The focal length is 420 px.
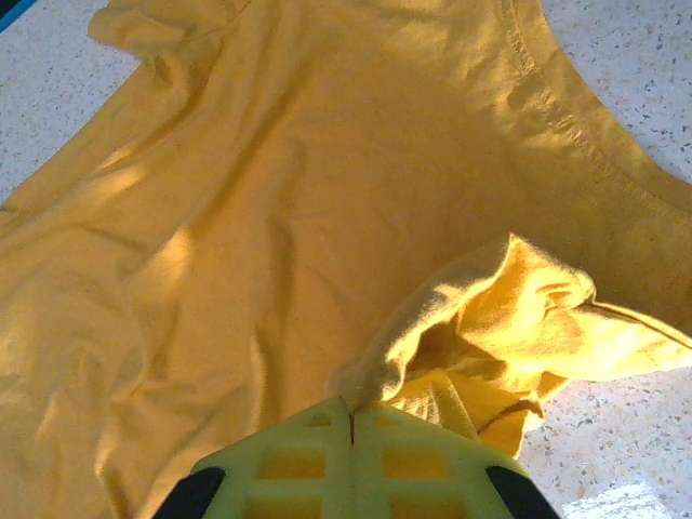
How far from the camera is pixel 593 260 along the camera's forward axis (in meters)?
0.24

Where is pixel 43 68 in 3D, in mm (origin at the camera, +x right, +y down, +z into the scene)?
(-280, -180, 385)

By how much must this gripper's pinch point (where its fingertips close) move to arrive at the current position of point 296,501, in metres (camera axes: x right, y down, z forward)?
(-0.009, -0.001, -0.034)

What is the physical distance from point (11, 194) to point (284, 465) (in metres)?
0.44

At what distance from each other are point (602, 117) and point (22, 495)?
51.4 centimetres

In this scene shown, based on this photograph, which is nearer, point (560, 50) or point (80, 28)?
point (560, 50)

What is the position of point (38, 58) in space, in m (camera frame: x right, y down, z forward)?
(-0.287, -0.190, 0.389)

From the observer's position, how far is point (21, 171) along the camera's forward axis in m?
0.38

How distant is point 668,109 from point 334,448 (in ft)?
0.89

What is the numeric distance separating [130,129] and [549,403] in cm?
36.8

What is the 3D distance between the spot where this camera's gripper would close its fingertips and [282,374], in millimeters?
203

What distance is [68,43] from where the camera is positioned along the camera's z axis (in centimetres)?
37.8

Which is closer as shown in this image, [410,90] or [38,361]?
[410,90]

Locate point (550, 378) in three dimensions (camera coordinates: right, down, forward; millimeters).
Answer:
(113, 64, 233)

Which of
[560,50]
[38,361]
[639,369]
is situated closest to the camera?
[639,369]

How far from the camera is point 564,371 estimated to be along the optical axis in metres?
0.23

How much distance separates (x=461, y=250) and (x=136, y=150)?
0.879 feet

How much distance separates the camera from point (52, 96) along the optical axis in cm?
37.9

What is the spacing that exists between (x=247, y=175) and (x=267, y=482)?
0.27m

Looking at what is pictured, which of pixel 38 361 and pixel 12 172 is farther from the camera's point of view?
pixel 12 172

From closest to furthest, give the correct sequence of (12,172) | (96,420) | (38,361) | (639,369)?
(639,369)
(96,420)
(38,361)
(12,172)

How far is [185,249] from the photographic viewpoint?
1.050 ft

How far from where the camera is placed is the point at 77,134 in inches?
14.41

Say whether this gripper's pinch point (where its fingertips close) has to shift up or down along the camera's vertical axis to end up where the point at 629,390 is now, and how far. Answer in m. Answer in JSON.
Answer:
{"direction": "down", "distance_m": 0.034}

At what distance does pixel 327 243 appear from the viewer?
287 mm

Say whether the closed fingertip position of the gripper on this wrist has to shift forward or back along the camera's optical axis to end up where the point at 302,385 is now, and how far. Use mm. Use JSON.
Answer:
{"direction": "forward", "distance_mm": 190}

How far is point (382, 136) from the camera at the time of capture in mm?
281
